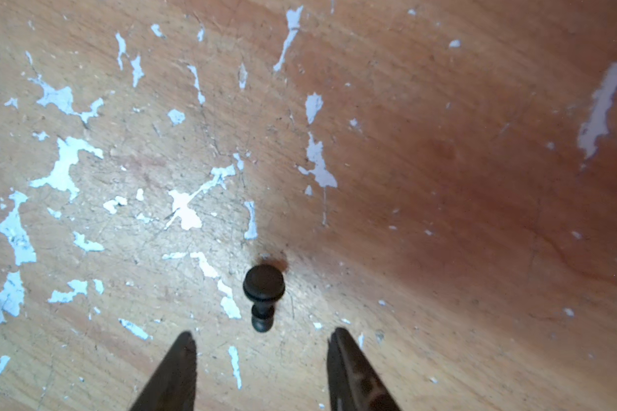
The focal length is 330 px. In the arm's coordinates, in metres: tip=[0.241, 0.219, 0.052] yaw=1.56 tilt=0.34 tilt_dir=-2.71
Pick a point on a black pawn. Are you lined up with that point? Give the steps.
Black pawn: pixel (263, 284)
Spot straight below the gripper: (277, 298)
Offset right in the picture ≈ -0.005 m
Offset up in the picture ≈ 0.004 m
Picture right, in the arm's axes = (cos(yaw), sin(yaw)) = (cos(1.56), sin(1.56)) = (0.011, 1.000)
Picture up, in the arm's axes = (-sin(yaw), cos(yaw)) = (-1.000, 0.011)
Move = offset right × picture right + offset up × picture up = -0.005 × (0.011, 1.000) + 0.004 × (-1.000, 0.011) = (-0.004, -0.005) m
New position = tip + move = (0.241, 0.219) + (-0.004, -0.005) = (0.237, 0.214) m
Distance to move = √((-0.004)² + (-0.005)²) = 0.006 m
Lined up (within 0.02 m)? 0.006 < 0.02, so yes
